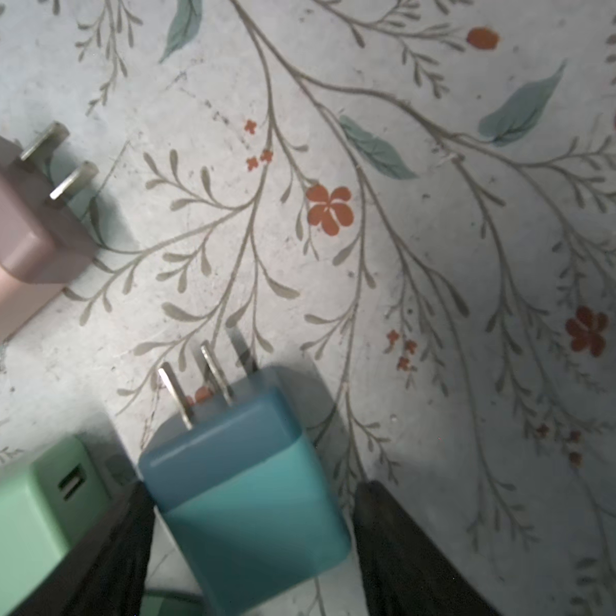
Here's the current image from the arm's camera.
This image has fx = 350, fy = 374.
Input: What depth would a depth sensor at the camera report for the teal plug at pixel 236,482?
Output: 3.3 in.
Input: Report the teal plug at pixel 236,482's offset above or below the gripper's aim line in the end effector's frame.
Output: Up by 0.6 in.
